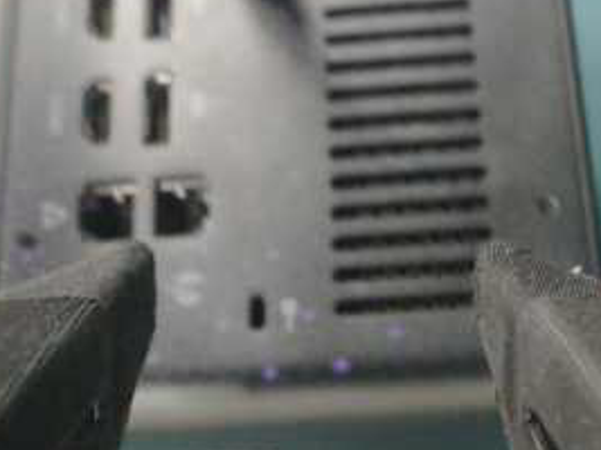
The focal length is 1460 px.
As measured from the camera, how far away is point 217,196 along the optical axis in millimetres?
281

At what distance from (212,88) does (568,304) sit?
0.17m

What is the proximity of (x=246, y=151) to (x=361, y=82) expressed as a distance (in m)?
0.03

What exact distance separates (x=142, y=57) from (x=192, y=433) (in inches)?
2.98

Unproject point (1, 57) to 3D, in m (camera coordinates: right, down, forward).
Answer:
(-0.060, -0.034, 0.295)

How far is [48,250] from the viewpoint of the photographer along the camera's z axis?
0.917ft

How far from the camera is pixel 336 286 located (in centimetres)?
27.3

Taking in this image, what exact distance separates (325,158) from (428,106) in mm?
22

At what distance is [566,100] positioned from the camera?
28.1cm

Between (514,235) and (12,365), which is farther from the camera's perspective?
(514,235)

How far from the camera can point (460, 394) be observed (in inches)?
10.46

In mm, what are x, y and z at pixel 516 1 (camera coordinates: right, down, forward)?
(43, -45, 291)

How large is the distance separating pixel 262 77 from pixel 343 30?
0.02 m

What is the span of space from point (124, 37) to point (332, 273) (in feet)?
0.22

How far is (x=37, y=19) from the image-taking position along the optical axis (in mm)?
298

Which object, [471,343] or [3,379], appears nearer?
[3,379]

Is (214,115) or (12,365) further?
(214,115)

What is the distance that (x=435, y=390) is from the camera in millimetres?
266

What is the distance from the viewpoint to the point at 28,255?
0.28 meters

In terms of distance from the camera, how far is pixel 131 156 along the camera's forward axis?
0.938ft

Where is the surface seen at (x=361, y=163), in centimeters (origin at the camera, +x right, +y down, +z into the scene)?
(1.2, -1.2, 27.9)
